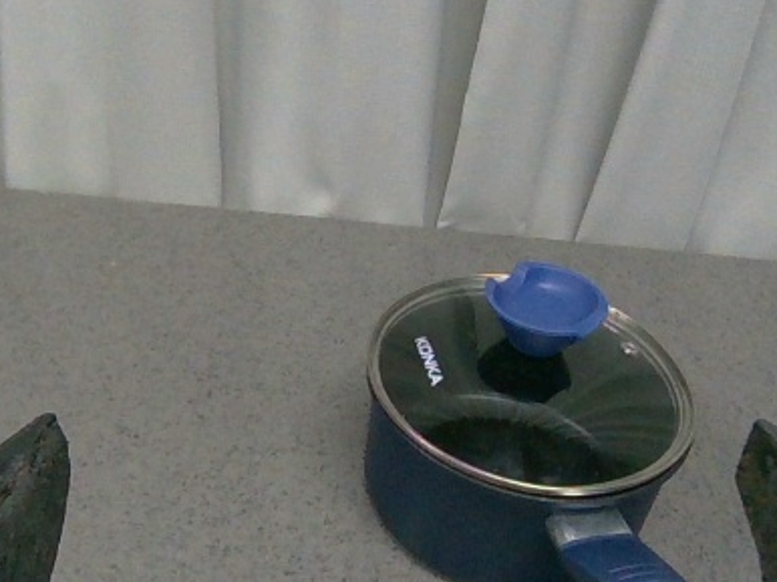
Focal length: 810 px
Wrist camera view: which way, up or down, to aim the gripper at the pot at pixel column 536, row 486? Use a full sentence.
Answer:
Seen from the hand camera, aiming at the pot calls for a shift down.
In the left-right direction, how far is the pot from the fingers? Report lengths in centimetres. Use a full sentence.
Answer:
Measured sideways from the fingers, the position of the pot is 8.4 cm to the right.
What distance along the pointing axis separates the jaws from the pot? Report lengths in centimetres. Use a full sentence.
Answer:
To be level with the pot, the gripper must still advance 18.7 cm.
